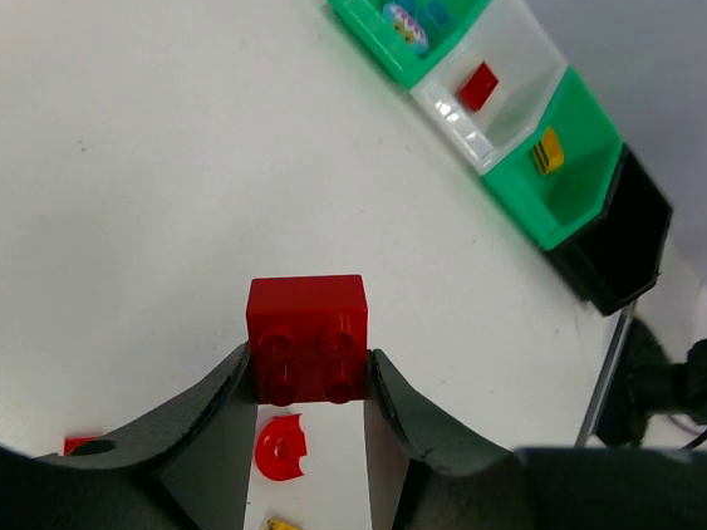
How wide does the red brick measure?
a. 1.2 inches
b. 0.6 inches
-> a. 1.2 inches
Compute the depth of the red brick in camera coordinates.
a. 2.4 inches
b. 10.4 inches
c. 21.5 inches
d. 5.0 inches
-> d. 5.0 inches
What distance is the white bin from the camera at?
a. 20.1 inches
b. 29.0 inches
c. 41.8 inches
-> a. 20.1 inches
